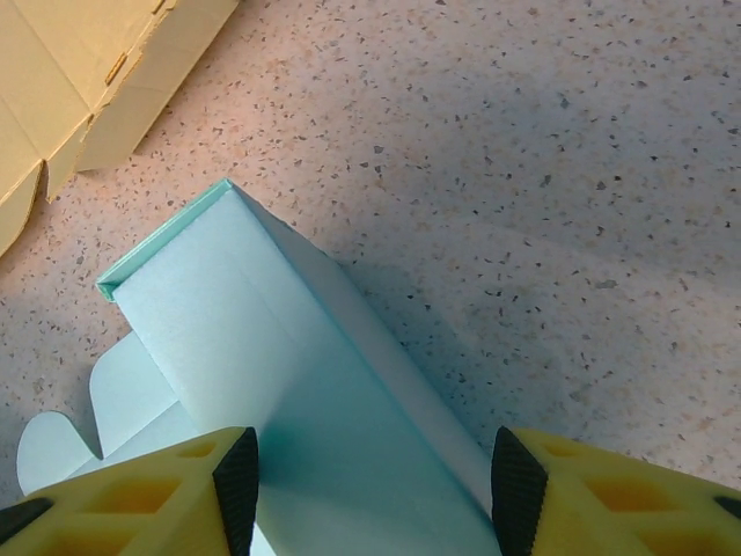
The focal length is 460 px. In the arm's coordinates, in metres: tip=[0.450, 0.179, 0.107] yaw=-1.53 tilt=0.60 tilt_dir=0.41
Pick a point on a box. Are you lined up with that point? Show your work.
Box: at (90, 68)
Going straight down, the gripper lands at: (378, 451)
Gap right in the image ≈ -0.181 m
Gap up in the image ≈ 0.168 m
Image right, in the arm's axes = (cos(yaw), sin(yaw)) = (cos(-1.53), sin(-1.53)) = (0.041, -0.999)
Image up, in the arm's axes = (-sin(yaw), cos(yaw)) = (0.999, 0.041)
Move = gap right · image right + gap up · image up = -0.181 · (0.041, -0.999) + 0.168 · (0.999, 0.041) = (0.160, 0.188) m
Target = tip + move = (0.450, 0.179) + (0.160, 0.188) = (0.610, 0.367) m
Length of the move = √(0.160² + 0.188²) = 0.247 m
Lined up (within 0.02 m)? 0.247 ≥ 0.02, so no
